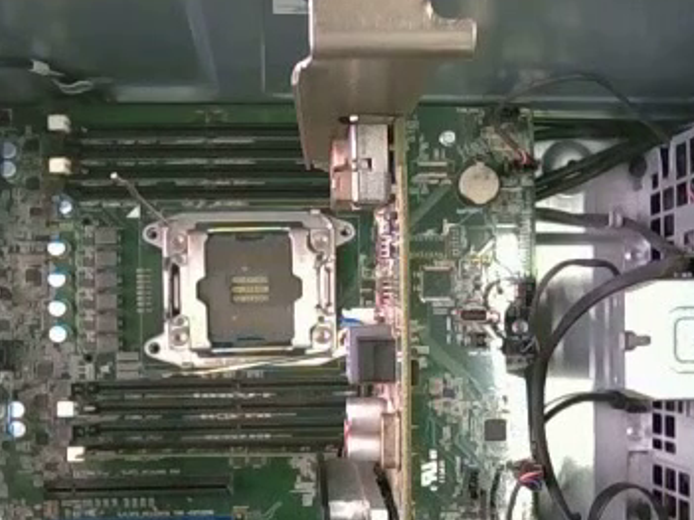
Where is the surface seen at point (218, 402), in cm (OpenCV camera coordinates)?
(-6.3, 6.9, 37.3)

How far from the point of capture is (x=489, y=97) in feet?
1.293

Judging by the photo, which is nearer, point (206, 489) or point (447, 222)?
point (206, 489)

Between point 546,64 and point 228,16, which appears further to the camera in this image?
point 546,64

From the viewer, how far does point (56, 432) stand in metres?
0.367

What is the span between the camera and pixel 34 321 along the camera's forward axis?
372 millimetres

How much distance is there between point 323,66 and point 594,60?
244 mm

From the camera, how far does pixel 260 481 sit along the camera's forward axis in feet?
1.223

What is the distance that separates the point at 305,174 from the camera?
0.388 metres

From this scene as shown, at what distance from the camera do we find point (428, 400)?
385 mm

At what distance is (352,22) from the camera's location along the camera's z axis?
12.5 centimetres

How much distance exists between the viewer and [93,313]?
374mm

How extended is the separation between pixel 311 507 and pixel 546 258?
17.6 centimetres

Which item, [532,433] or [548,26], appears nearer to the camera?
[548,26]

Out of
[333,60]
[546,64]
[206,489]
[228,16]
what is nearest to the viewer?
[333,60]

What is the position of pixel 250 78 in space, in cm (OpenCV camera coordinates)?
(-4.4, -8.1, 36.1)

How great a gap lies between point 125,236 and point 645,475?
292 millimetres

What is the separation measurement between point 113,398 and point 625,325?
0.771 feet

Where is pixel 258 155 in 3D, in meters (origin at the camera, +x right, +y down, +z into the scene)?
(-0.044, -0.050, 0.389)

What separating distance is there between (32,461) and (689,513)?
12.44 inches

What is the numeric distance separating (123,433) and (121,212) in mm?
108

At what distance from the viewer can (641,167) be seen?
0.418 metres

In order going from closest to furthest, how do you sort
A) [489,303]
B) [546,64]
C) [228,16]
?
1. [228,16]
2. [546,64]
3. [489,303]
